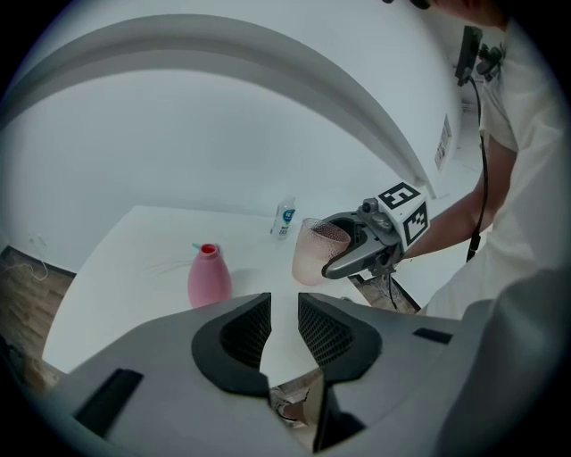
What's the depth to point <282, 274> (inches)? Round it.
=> 15 inches
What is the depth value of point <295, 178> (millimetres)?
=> 672 millimetres
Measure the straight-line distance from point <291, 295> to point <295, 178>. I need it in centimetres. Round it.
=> 55 centimetres
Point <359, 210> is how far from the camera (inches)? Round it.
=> 9 inches
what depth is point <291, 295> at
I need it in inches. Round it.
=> 13 inches
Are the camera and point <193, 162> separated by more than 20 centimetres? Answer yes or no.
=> yes
